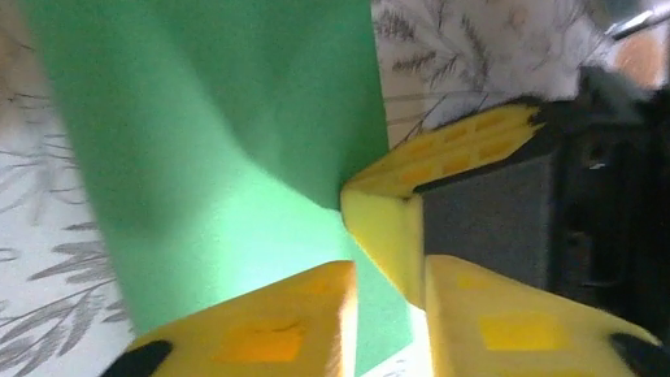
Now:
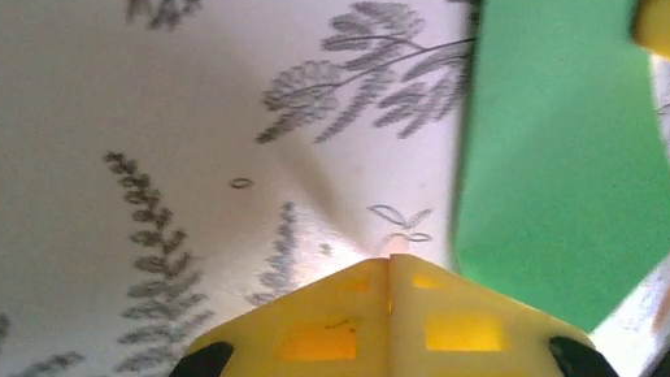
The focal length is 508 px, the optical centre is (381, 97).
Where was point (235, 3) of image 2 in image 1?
out of view
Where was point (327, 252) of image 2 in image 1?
out of view
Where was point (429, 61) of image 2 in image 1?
[27, 322]
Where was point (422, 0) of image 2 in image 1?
out of view
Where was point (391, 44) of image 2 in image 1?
out of view
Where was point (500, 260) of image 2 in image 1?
out of view
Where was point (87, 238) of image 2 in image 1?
out of view
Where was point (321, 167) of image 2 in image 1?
out of view
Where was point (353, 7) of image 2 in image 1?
out of view
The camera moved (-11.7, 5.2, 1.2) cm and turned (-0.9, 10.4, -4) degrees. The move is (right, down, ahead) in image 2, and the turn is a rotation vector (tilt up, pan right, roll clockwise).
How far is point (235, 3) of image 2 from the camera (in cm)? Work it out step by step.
In image 1: out of view, so can't triangulate
Estimated depth ≈ 6.3 cm
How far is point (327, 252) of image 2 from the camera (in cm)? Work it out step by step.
In image 1: out of view, so can't triangulate
Estimated depth ≈ 8.9 cm
